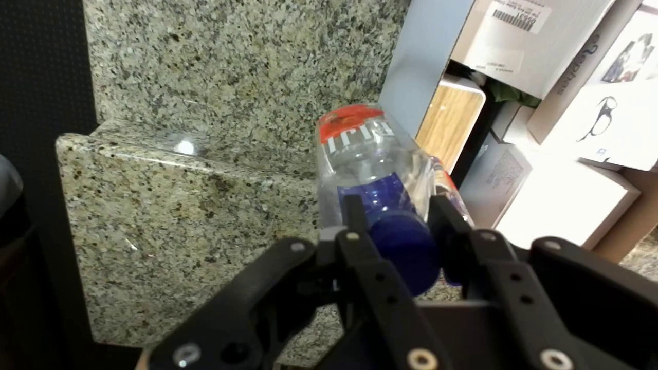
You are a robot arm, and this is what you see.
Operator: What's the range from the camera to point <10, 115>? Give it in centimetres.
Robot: Estimated at 151.0 centimetres.
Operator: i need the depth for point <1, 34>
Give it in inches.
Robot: Around 52.8 inches.
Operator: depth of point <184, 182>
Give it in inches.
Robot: The depth is 22.7 inches.
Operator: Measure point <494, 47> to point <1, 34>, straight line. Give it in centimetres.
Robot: ~168.7 centimetres
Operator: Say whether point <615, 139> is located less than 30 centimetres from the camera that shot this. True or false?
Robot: False.
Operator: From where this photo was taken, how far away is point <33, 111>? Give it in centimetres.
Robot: 150.1 centimetres, roughly.
